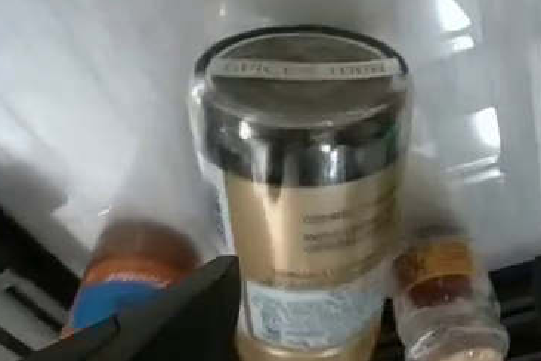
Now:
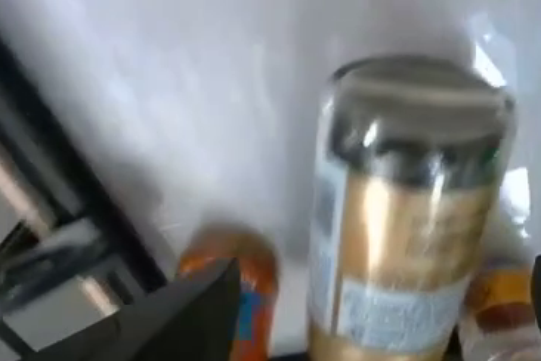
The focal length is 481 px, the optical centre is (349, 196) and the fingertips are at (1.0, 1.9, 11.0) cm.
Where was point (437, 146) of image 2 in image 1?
[321, 134]
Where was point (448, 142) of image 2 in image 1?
[334, 128]
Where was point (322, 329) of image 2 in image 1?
[241, 330]
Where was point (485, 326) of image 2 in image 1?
[419, 300]
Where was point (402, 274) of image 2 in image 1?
[308, 272]
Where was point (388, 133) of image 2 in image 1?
[260, 127]
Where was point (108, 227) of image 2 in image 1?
out of view
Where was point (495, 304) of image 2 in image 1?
[427, 278]
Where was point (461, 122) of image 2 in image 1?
[348, 102]
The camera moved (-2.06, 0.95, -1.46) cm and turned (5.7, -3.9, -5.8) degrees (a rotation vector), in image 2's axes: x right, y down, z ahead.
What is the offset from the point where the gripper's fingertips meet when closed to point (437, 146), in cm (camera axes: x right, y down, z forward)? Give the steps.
Same point in image 1: (321, 134)
Lens distortion: small
With the camera's turn undone = (321, 134) rotated by (-5.7, 3.9, 5.8) degrees = (358, 181)
Shift in x = 358 - 437 = -79 px
Pixels from centre = 358 - 349 = 9 px
Depth = (focal length · move right - pixels from centre · move ahead) / shift = (481 · (-2.06) - 9 · (-1.46)) / (-79) = (-990.86 - (-13.14)) / (-79) = -977.72 / (-79) = 12.4 cm
Right of the camera = (x - centre x) · depth / focal length = (437 - 349) · 12.4 / 481 = 2.3 cm
Down from the camera = (y - centre y) · depth / focal length = (146 - 196) · 12.4 / 481 = -1.3 cm
From the fingertips = (right, down, depth) - fingertips = (2.3, -1.3, 12.4) - (1.0, 1.9, 11.0) = (1.3, -3.2, 1.4) cm
Between the fingers? no
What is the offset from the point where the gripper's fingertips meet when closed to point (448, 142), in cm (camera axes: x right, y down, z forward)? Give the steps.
Same point in image 1: (334, 128)
Lens distortion: small
With the camera's turn undone = (334, 128) rotated by (-5.7, 3.9, 5.8) degrees = (371, 177)
Shift in x = 371 - 448 = -77 px
Pixels from centre = 371 - 349 = 22 px
Depth = (focal length · move right - pixels from centre · move ahead) / shift = (481 · (-2.06) - 22 · (-1.46)) / (-77) = (-990.86 - (-32.12)) / (-77) = -958.74 / (-77) = 12.5 cm
Right of the camera = (x - centre x) · depth / focal length = (448 - 349) · 12.5 / 481 = 2.6 cm
Down from the camera = (y - centre y) · depth / focal length = (142 - 196) · 12.5 / 481 = -1.4 cm
From the fingertips = (right, down, depth) - fingertips = (2.6, -1.4, 12.5) - (1.0, 1.9, 11.0) = (1.6, -3.3, 1.5) cm
Between the fingers? no
